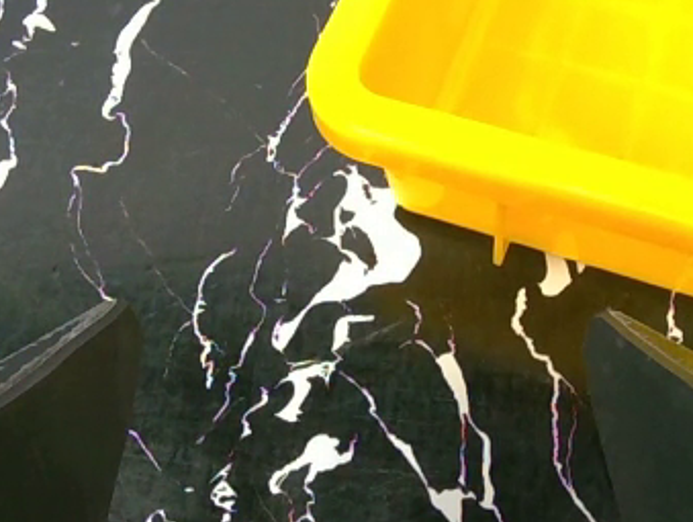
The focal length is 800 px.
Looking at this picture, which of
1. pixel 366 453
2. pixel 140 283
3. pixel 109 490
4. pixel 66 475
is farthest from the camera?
pixel 140 283

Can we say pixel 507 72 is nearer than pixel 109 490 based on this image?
No

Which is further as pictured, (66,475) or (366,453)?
(366,453)

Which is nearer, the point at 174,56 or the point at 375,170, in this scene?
the point at 375,170

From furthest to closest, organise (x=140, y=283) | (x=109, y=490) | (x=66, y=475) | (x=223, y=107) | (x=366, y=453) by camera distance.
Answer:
1. (x=223, y=107)
2. (x=140, y=283)
3. (x=366, y=453)
4. (x=109, y=490)
5. (x=66, y=475)

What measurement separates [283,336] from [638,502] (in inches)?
4.59

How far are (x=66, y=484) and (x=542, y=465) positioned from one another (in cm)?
11.9

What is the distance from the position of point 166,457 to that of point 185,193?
78 millimetres

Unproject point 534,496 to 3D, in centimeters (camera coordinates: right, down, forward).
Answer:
(4.5, 5.6, 19.4)

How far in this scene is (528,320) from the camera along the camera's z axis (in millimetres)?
212

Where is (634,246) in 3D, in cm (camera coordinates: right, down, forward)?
(6.8, -0.3, 18.9)

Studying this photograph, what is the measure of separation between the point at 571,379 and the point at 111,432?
11.7 centimetres

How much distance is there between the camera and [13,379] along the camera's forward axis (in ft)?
0.35

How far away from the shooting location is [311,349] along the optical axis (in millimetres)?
217

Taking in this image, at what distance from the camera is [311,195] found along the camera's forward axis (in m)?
0.24

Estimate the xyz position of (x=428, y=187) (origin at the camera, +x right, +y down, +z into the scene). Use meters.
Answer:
(0.021, -0.019, 0.205)

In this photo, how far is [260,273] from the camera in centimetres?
22.8

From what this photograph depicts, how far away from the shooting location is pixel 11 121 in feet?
0.86

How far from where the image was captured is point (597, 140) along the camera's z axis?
22.8cm

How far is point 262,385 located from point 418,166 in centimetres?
7.9

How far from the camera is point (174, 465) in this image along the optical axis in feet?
0.69

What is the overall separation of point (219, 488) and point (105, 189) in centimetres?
9.9

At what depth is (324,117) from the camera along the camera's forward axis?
0.17 meters
